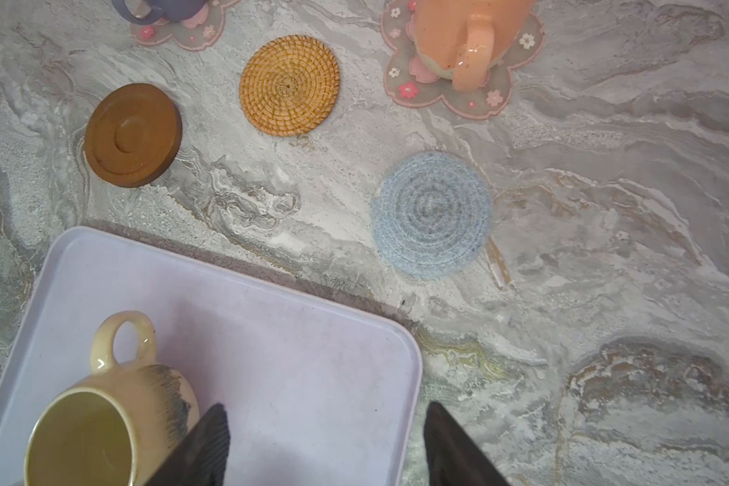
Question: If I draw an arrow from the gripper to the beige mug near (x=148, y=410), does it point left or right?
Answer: left

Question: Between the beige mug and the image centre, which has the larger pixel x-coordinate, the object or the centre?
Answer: the centre

